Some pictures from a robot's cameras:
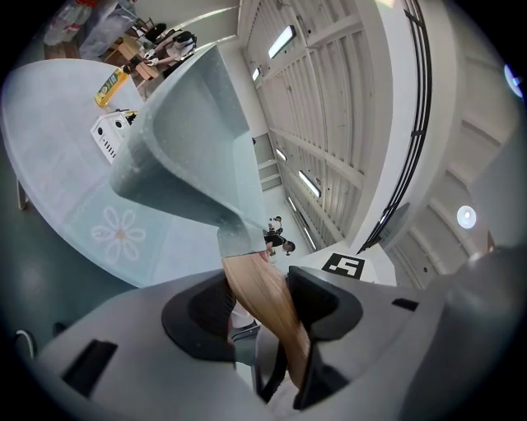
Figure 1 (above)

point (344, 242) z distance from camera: 2.34m
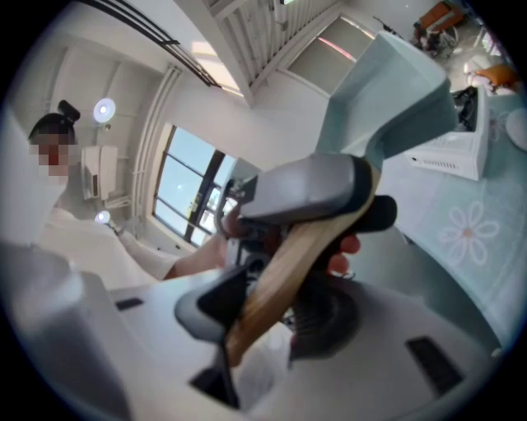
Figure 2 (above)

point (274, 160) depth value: 2.70m
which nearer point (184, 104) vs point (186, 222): point (184, 104)
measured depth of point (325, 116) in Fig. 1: 1.79m
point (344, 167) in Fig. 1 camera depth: 1.81m
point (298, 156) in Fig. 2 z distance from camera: 2.59m
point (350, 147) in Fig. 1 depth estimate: 1.61m
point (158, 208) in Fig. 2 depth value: 3.96m
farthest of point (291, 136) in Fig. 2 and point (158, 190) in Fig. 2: point (158, 190) in Fig. 2
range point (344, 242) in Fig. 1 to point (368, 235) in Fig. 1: 0.52m
